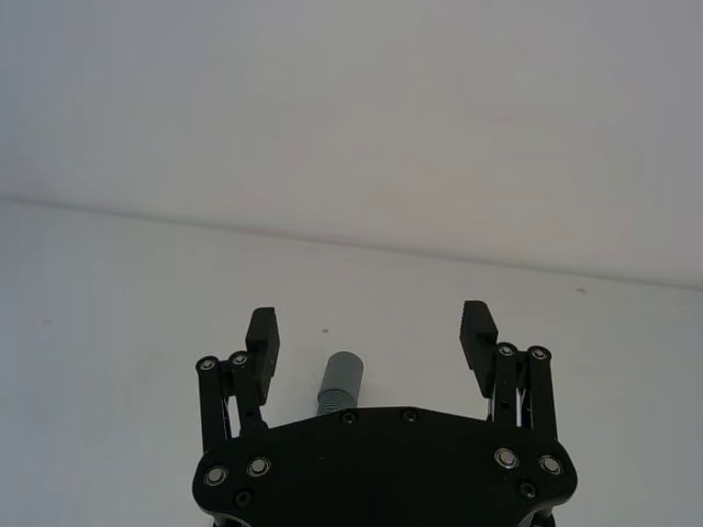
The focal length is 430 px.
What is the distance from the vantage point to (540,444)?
109 millimetres

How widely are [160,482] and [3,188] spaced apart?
0.519 m

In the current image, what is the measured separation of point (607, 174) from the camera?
1.387 ft

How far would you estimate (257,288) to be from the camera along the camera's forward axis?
0.448 meters

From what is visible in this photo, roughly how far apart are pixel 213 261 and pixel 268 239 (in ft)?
0.239

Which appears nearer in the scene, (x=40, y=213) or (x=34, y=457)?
(x=34, y=457)

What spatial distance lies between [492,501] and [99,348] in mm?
375

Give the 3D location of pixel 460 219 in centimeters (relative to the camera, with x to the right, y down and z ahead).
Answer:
(12.1, -5.0, 48.6)

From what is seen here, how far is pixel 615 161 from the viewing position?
415mm

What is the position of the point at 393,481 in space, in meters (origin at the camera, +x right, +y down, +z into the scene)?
(0.009, 0.051, 0.100)

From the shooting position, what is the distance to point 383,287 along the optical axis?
18.24 inches

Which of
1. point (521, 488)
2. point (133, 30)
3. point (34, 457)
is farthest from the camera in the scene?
point (133, 30)

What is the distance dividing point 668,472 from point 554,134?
11.56 inches

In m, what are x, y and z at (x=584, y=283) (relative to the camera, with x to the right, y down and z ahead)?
(0.259, 0.023, 0.480)

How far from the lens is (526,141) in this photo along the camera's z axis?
42.2cm

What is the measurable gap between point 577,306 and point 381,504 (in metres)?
0.419

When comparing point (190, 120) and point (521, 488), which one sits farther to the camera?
point (190, 120)

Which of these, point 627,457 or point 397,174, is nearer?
point 627,457

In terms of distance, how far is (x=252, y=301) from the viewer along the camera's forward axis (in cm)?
42.9

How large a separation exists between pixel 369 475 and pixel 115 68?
507mm

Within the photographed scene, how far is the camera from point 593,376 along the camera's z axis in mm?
364

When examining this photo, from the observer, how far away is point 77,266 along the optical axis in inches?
18.52

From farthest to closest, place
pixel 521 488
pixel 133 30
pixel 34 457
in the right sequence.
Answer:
pixel 133 30 → pixel 34 457 → pixel 521 488
